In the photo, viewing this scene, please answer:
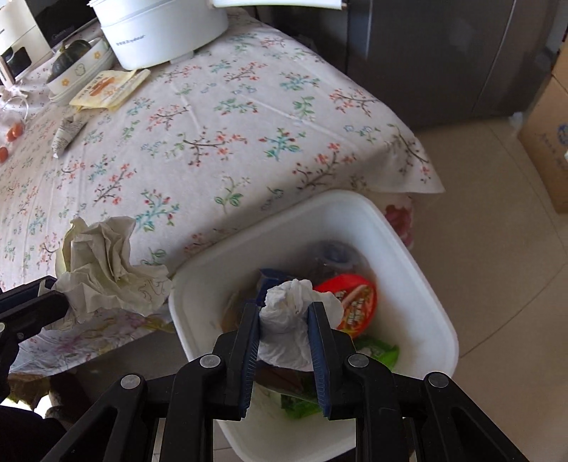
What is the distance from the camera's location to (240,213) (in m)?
0.19

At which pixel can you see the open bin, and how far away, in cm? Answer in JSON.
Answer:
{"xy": [416, 272], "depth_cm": 20.5}

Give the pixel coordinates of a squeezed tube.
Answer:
[69, 133]

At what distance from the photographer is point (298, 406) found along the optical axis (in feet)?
0.89

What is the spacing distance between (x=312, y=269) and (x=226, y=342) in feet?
0.72

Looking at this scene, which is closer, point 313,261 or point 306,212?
point 306,212

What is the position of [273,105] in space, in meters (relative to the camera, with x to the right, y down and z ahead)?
(-0.010, -0.138, 0.226)

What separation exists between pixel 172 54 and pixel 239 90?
7.13 inches

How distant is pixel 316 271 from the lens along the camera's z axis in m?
0.30

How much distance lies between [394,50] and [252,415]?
1.912 feet

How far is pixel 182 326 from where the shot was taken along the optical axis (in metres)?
0.20

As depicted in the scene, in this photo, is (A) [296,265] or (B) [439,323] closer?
(B) [439,323]

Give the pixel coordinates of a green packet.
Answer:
[376,352]

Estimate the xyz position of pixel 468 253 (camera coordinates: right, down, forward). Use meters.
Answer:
(0.420, 0.035, 0.440)

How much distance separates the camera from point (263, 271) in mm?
269

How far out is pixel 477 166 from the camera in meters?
0.53

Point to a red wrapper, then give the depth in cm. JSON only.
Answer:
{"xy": [355, 306], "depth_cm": 26.1}

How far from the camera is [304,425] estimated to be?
0.24 meters

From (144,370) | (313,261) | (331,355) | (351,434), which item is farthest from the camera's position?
(144,370)

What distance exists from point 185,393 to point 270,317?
0.191ft

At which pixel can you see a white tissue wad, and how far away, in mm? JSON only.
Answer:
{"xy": [288, 320], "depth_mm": 111}

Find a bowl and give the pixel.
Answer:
(76, 71)

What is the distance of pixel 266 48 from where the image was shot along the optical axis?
0.925ft
